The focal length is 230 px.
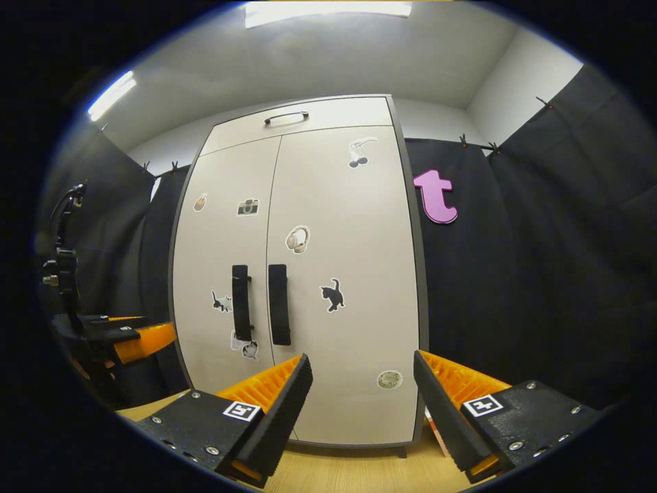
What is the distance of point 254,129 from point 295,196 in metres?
0.281

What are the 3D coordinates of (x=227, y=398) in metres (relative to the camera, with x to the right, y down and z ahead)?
(-0.056, 0.086, 0.077)

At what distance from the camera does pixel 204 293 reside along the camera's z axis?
366 mm

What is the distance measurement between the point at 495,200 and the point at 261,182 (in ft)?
3.115

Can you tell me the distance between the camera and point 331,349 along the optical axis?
310mm

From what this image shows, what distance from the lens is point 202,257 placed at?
0.384 m

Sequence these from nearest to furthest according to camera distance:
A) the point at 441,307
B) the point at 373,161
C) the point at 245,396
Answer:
the point at 245,396, the point at 373,161, the point at 441,307

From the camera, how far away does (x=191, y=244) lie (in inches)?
15.58

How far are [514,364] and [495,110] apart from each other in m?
1.888

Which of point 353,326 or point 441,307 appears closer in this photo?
point 353,326

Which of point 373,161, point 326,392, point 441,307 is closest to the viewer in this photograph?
point 326,392

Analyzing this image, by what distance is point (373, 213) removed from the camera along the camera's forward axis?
0.351 metres

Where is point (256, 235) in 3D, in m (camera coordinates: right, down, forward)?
(-0.127, -0.022, 0.373)

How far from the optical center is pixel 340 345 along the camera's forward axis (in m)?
0.310

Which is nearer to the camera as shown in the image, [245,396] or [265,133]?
[245,396]

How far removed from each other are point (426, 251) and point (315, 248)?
0.584m

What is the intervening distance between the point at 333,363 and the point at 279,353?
0.092 metres

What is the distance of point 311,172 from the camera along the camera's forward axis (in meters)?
0.388

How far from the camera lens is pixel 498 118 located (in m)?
0.974

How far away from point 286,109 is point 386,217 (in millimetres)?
431

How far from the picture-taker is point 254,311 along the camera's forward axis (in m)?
0.343

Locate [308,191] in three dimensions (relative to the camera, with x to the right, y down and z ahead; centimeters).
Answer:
(-3.6, -11.1, 37.8)

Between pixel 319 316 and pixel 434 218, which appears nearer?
pixel 319 316
